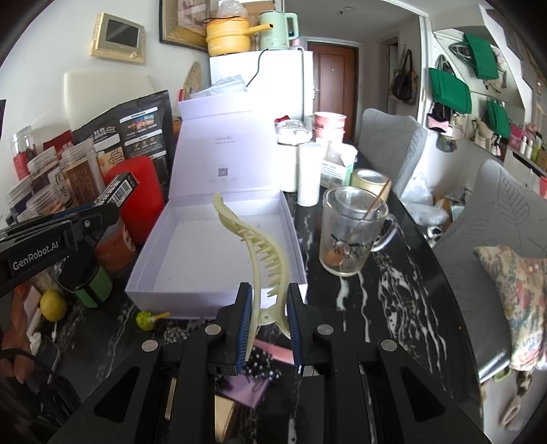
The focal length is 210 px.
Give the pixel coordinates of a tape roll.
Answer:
(369, 180)

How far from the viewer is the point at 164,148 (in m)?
0.39

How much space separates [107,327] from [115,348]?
0.136 feet

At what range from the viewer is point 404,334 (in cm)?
20.9

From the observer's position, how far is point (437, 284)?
261 millimetres

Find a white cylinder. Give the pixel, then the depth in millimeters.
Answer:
[309,174], 405 millimeters

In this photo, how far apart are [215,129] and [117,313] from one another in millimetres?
415

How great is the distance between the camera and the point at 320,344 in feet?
0.23

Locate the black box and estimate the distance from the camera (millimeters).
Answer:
(119, 188), 149 millimeters

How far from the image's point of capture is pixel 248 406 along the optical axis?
16.2cm

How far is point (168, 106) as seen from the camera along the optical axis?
352mm

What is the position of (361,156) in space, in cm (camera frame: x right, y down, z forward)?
(37.0, -30.6, 74.5)

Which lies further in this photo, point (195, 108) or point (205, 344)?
point (195, 108)

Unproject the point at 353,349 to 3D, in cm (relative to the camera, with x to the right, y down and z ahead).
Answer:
(3.0, 4.1, 6.1)

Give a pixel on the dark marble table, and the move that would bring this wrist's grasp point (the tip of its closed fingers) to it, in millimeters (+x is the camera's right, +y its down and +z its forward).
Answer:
(392, 301), offset (176, 61, 123)

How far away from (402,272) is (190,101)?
0.56 metres

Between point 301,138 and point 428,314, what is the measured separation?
0.40 meters

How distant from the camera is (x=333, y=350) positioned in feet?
0.20

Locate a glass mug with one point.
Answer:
[352, 232]

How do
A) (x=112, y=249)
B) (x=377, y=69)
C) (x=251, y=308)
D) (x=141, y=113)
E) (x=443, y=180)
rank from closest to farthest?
(x=251, y=308), (x=112, y=249), (x=141, y=113), (x=443, y=180), (x=377, y=69)

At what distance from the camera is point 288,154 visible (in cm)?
42.6

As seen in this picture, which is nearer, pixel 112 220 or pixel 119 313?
pixel 112 220
